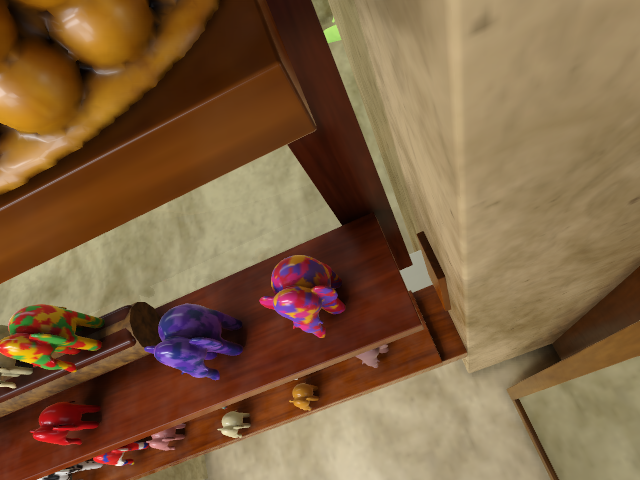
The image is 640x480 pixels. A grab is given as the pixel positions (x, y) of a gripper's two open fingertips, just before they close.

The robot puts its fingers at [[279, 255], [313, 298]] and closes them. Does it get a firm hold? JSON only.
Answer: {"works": false, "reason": "finger_hits_object"}

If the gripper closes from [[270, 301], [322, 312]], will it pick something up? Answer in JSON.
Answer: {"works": true}

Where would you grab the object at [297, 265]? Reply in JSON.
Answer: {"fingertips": [[271, 293], [320, 258]]}

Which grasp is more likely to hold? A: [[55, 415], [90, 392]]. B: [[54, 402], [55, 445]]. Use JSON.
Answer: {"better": "B", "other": "slips"}

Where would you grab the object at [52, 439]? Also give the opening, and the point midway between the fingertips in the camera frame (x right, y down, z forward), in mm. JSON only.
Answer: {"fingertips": [[57, 447], [59, 398]], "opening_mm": 73, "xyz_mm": [-418, 291, 680]}

